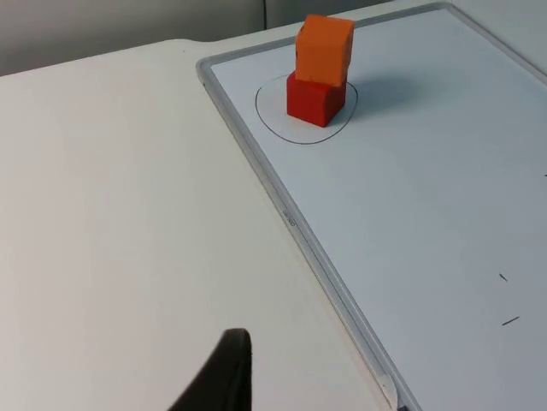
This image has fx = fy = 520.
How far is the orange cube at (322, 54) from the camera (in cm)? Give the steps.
Actual size: about 6.6 cm
Opposite edges: (318, 82), (328, 17)
Size in pixels = sqrt((328 - 318)^2 + (82 - 17)^2) = 66 px
Distance from the camera = focal length * actual size / size in pixels = 520 * 6.6 / 66 = 52.0 cm
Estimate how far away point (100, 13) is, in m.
0.726
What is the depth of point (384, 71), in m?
0.665
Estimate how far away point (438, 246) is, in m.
0.483
